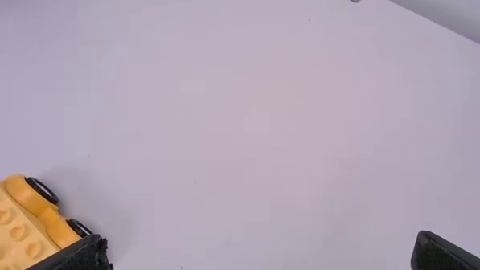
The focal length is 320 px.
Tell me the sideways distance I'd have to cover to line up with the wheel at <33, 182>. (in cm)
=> 16.1 centimeters to the left
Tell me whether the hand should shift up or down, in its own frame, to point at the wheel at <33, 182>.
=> Down
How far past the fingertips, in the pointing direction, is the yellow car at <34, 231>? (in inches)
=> 3.0 inches
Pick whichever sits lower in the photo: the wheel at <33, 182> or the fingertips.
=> The fingertips
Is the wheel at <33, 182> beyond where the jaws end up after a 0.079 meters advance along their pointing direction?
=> Yes
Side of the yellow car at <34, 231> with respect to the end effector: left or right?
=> Left
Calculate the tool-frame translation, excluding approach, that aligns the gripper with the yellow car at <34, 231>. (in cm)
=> 13.9 centimeters to the left, 6.5 centimeters down
